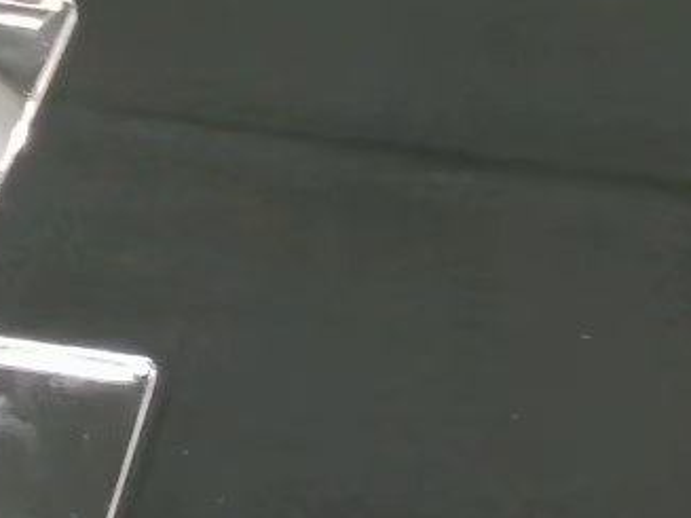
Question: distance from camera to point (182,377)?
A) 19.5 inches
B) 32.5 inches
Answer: A) 19.5 inches

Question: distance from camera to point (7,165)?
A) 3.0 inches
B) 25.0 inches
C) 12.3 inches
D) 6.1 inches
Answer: C) 12.3 inches

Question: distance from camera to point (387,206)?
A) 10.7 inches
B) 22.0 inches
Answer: B) 22.0 inches

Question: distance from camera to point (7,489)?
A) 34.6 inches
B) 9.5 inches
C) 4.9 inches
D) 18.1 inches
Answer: D) 18.1 inches

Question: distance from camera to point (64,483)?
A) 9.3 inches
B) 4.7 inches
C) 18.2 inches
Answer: C) 18.2 inches

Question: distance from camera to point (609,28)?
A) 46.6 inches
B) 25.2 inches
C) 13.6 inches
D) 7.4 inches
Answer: B) 25.2 inches

